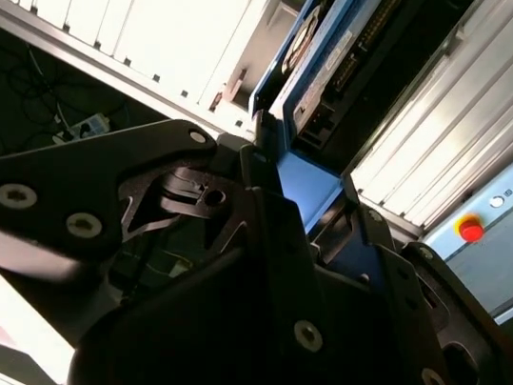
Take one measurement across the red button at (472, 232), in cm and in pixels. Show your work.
True span ~ 3.2 cm
Edges: (464, 220), (477, 240)
Span in pixels = sqrt((477 - 464)**2 + (240 - 220)**2) = 24 px
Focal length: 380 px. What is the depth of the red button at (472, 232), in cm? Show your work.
Distance = focal length * true span / span in pixels = 380 * 3.2 / 24 = 50.7 cm
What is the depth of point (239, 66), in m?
0.460
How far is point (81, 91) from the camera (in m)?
1.378
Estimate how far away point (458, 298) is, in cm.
10.9
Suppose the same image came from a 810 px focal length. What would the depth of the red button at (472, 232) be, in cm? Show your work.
Distance = focal length * true span / span in pixels = 810 * 3.2 / 24 = 108.0 cm
